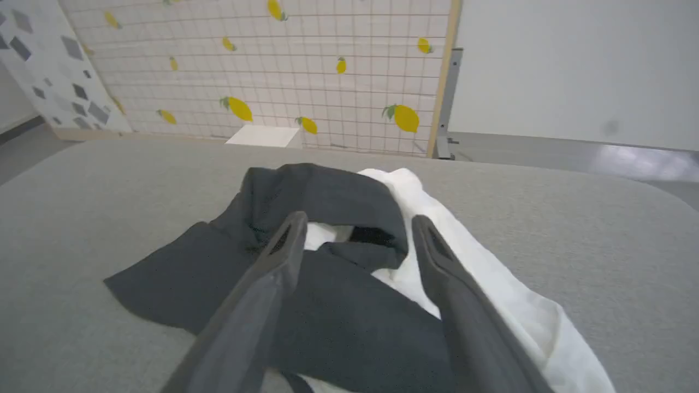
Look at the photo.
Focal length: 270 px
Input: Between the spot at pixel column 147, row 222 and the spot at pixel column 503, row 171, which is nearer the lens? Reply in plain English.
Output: The nearer one is the spot at pixel column 147, row 222.
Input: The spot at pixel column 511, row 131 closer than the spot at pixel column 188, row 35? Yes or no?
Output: no
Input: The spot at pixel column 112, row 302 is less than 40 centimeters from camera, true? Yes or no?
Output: yes
